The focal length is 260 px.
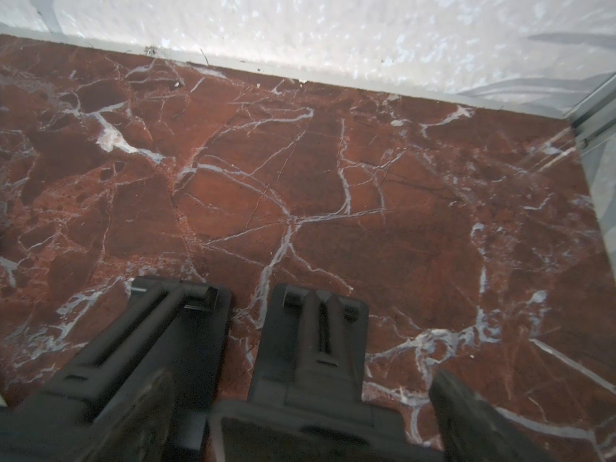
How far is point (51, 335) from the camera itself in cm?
17.1

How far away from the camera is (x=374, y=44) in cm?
27.2

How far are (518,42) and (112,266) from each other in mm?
402

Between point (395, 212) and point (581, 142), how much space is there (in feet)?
0.795

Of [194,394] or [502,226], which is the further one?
[502,226]

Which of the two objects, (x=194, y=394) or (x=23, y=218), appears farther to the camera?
(x=23, y=218)

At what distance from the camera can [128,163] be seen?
0.222 metres

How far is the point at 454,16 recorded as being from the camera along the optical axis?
9.63 inches

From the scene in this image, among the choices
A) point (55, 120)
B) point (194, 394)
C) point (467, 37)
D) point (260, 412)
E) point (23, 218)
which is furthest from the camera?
point (467, 37)

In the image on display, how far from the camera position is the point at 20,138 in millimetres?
223

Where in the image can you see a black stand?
[315, 339]

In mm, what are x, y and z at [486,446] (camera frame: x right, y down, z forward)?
(47, 53, 70)

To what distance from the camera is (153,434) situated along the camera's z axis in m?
0.081

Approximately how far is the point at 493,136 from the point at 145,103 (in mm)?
338

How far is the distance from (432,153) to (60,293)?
0.321 m

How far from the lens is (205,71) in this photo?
0.866ft

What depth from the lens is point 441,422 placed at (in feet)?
0.300

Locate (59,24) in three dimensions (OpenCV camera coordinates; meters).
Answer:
(-0.282, -0.219, 0.287)
